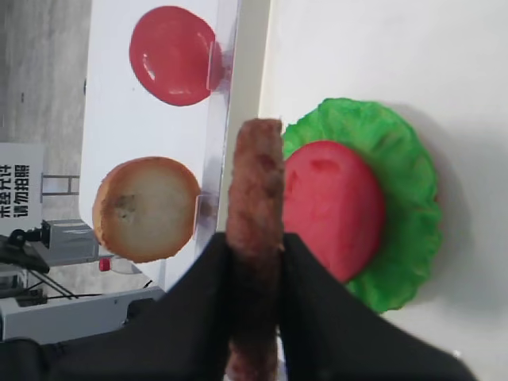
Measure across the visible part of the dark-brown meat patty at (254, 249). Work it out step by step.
Actual span ≈ 1.4 cm
Edges: (232, 249), (283, 249)
Span in pixels = 283 - 232 = 51 px
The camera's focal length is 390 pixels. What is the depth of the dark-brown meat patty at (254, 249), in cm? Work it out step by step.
Depth = focal length · actual span / span in pixels = 390 · 1.4 / 51 = 10.7 cm
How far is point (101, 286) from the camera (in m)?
3.248
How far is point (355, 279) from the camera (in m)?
0.210
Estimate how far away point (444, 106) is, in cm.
20.0
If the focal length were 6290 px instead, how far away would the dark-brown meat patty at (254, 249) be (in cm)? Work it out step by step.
Depth = focal length · actual span / span in pixels = 6290 · 1.4 / 51 = 172.7 cm
